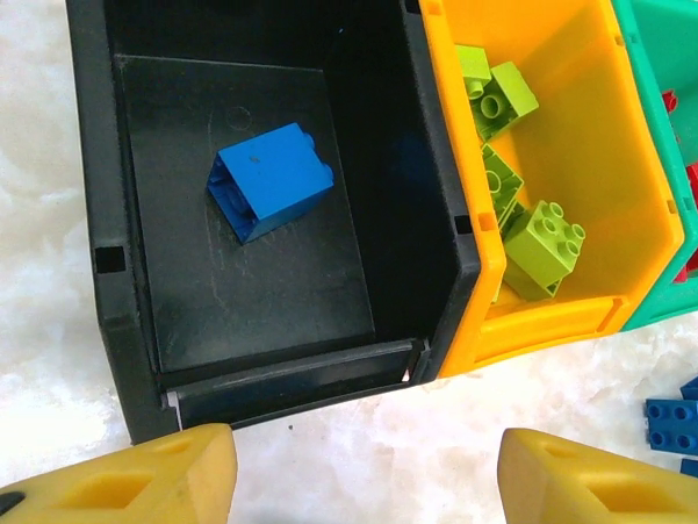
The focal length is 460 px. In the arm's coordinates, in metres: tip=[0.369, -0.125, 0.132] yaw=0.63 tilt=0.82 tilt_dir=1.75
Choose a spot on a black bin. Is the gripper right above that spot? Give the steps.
Black bin: pixel (110, 174)
Where the gripper would land: (252, 426)
Error right in the picture ≈ -0.059 m
Error up in the picture ≈ 0.067 m
Picture right, in the arm's axes = (cos(yaw), sin(yaw)) = (cos(0.63), sin(0.63)) = (0.808, 0.589)
Picture up, in the arm's axes = (-sin(yaw), cos(yaw)) = (-0.589, 0.808)
Move = error right × picture right + error up × picture up = -0.059 × (0.808, 0.589) + 0.067 × (-0.589, 0.808) = (-0.087, 0.019) m
Target = tip + move = (0.369, -0.125) + (-0.087, 0.019) = (0.282, -0.106) m
Length of the move = √((-0.087)² + 0.019²) = 0.089 m
Lined up (within 0.02 m)? 0.089 ≥ 0.02, so no
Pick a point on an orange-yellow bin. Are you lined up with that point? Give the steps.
Orange-yellow bin: pixel (592, 174)
Where the gripper would land: (252, 426)
Error right in the picture ≈ 0.159 m
Error up in the picture ≈ 0.128 m
Picture right, in the arm's axes = (cos(yaw), sin(yaw)) = (cos(0.63), sin(0.63)) = (0.808, 0.589)
Picture up, in the arm's axes = (-sin(yaw), cos(yaw)) = (-0.589, 0.808)
Move = error right × picture right + error up × picture up = 0.159 × (0.808, 0.589) + 0.128 × (-0.589, 0.808) = (0.053, 0.197) m
Target = tip + move = (0.369, -0.125) + (0.053, 0.197) = (0.422, 0.072) m
Length of the move = √(0.053² + 0.197²) = 0.204 m
Lined up (within 0.02 m)? 0.204 ≥ 0.02, so no
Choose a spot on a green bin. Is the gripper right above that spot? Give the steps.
Green bin: pixel (685, 70)
Where the gripper would land: (252, 426)
Error right in the picture ≈ 0.250 m
Error up in the picture ≈ 0.220 m
Picture right, in the arm's axes = (cos(yaw), sin(yaw)) = (cos(0.63), sin(0.63)) = (0.808, 0.589)
Picture up, in the arm's axes = (-sin(yaw), cos(yaw)) = (-0.589, 0.808)
Move = error right × picture right + error up × picture up = 0.250 × (0.808, 0.589) + 0.220 × (-0.589, 0.808) = (0.072, 0.325) m
Target = tip + move = (0.369, -0.125) + (0.072, 0.325) = (0.441, 0.200) m
Length of the move = √(0.072² + 0.325²) = 0.333 m
Lined up (within 0.02 m)? 0.333 ≥ 0.02, so no
